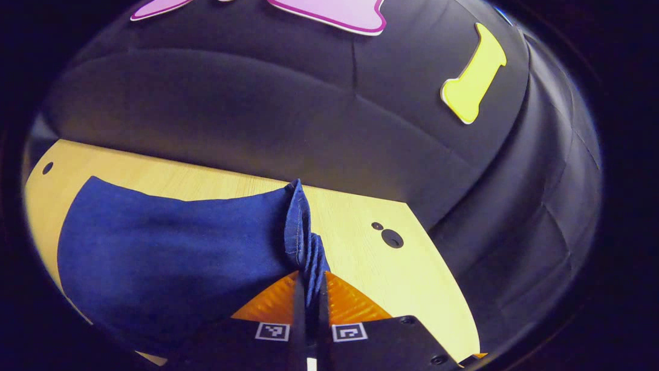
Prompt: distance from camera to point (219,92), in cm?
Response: Approx. 19.1 cm.

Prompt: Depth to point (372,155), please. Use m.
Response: Approx. 0.335 m.

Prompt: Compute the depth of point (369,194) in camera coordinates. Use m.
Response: Approx. 0.428 m.

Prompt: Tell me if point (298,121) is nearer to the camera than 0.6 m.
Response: Yes.

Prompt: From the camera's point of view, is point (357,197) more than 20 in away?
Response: No.

